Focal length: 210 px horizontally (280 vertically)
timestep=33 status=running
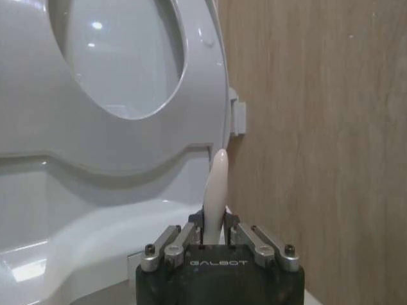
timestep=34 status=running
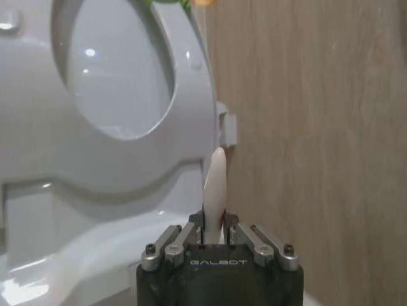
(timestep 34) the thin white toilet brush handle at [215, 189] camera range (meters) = 0.179
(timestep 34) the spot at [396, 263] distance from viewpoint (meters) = 0.431
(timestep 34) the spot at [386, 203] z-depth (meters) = 0.441
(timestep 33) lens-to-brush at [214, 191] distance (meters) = 0.180
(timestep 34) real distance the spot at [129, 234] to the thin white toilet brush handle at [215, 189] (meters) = 0.232
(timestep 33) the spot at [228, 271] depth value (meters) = 0.115
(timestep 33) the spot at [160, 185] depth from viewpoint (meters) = 0.368
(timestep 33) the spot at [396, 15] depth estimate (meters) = 0.419
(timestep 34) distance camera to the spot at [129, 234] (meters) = 0.348
